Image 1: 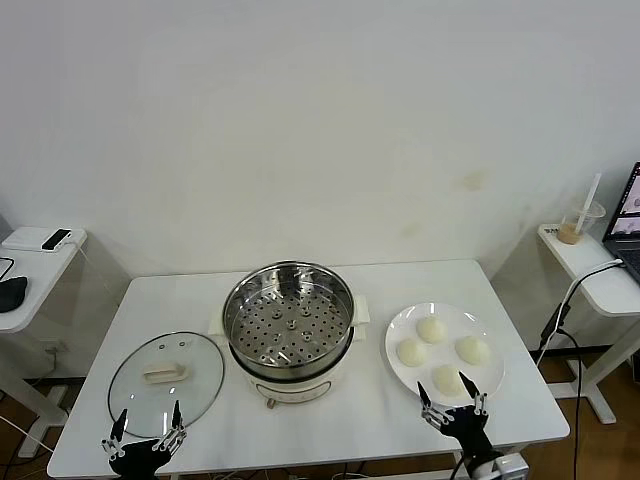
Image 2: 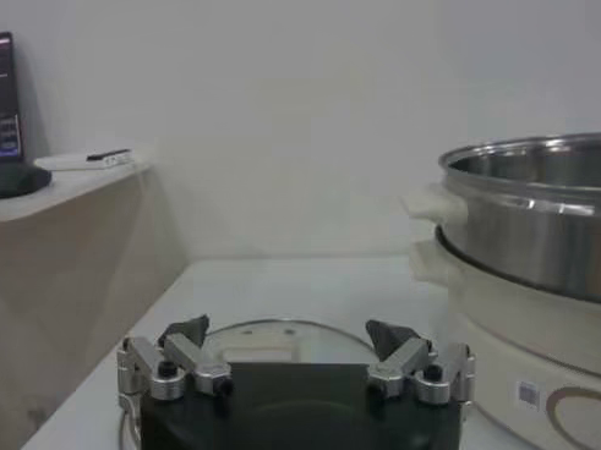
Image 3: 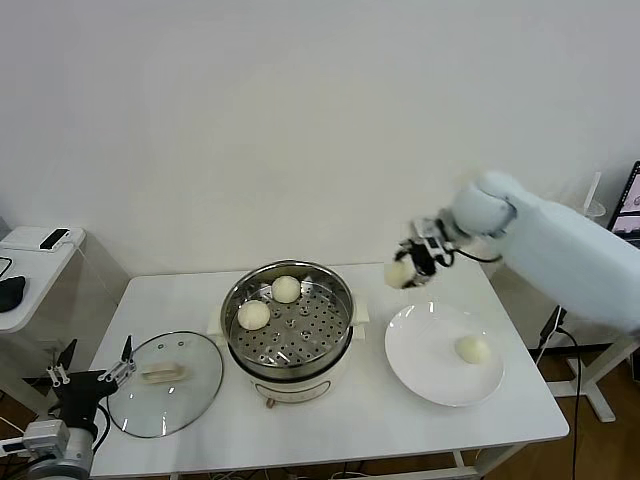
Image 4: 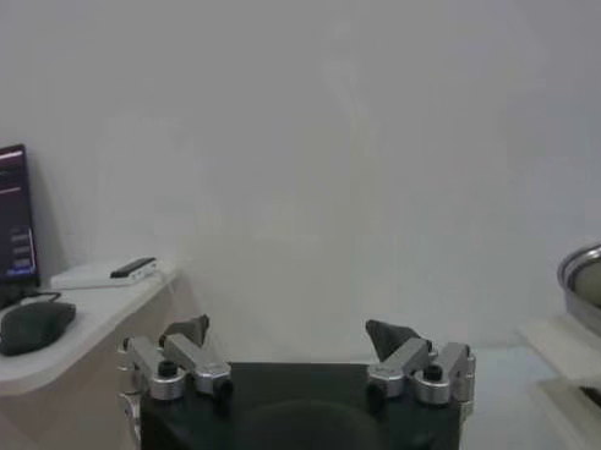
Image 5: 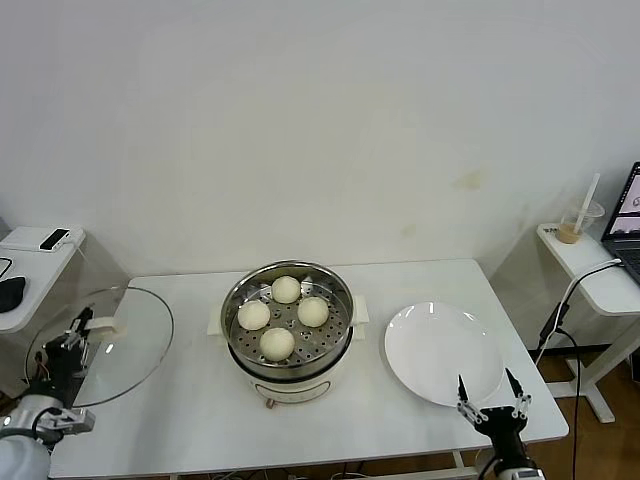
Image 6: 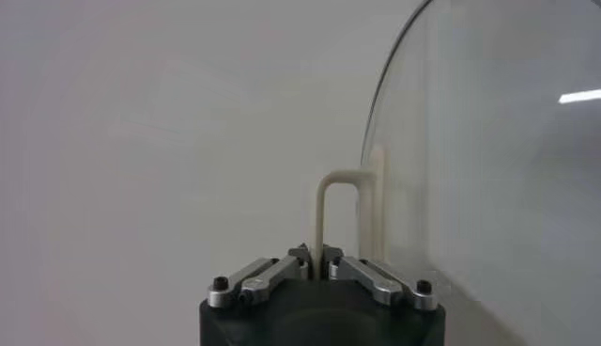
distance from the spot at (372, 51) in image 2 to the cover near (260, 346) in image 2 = 19.5 inches
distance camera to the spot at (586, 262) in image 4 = 15.6 inches
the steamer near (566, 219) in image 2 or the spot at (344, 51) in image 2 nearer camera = the steamer near (566, 219) in image 2
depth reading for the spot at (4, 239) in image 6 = 22.2 inches
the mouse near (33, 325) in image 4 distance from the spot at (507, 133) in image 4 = 26.3 inches
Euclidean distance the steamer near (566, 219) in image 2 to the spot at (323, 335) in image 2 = 12.8 inches
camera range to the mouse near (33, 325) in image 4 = 16.4 inches
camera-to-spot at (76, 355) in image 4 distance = 16.2 inches
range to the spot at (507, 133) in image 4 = 23.9 inches
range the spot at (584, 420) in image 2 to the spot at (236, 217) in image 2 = 23.4 inches
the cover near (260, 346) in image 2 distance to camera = 20.3 inches
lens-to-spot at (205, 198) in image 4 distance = 26.3 inches
